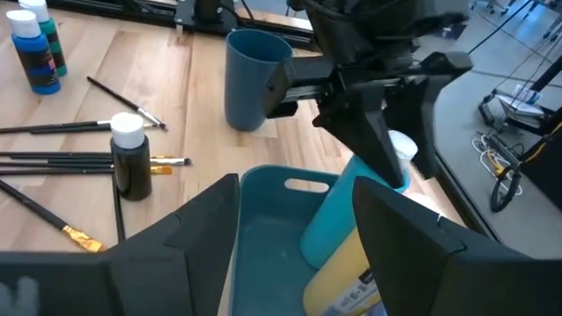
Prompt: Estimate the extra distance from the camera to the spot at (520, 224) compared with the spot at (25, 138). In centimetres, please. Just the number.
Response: 143.2

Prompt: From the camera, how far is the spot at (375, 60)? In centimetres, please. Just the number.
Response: 22.8

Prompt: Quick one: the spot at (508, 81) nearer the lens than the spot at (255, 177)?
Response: No

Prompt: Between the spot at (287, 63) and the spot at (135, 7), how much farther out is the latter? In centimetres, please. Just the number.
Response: 38.8

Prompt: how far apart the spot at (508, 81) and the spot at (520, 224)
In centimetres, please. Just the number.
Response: 224.0

